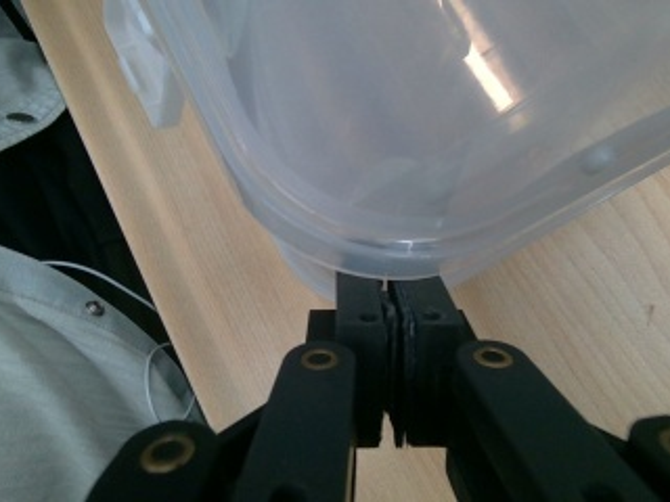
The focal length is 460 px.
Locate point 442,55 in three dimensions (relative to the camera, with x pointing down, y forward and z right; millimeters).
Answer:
(-105, 242, 58)

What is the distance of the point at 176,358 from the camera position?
26.3 centimetres

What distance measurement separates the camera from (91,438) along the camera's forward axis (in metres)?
0.24

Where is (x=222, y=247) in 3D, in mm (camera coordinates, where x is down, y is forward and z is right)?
(-2, 251, -61)

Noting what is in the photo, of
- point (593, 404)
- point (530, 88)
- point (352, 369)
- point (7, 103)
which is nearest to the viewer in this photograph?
point (352, 369)

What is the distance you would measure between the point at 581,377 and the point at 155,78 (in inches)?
9.52

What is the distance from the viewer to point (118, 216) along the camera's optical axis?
0.26 meters

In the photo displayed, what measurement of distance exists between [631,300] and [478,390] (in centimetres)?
19.5

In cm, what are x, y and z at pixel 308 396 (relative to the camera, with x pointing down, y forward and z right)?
(2.0, 6.2, -0.4)

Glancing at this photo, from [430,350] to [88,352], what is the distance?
0.757ft

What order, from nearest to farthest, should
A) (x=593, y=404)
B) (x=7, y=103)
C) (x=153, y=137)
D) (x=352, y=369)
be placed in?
(x=352, y=369) < (x=593, y=404) < (x=153, y=137) < (x=7, y=103)

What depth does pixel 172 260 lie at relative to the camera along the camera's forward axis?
254 mm

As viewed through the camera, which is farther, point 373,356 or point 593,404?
point 593,404

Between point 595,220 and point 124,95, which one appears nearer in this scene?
point 595,220

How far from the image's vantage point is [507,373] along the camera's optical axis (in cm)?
6.5

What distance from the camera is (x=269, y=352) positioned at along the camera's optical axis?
0.780 feet

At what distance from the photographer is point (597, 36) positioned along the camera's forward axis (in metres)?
0.24

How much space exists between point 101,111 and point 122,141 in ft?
0.08

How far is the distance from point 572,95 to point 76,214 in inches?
11.62

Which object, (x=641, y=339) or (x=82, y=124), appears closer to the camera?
(x=641, y=339)

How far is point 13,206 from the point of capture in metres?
0.26

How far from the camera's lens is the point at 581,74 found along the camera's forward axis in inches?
9.21

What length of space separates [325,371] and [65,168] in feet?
0.98
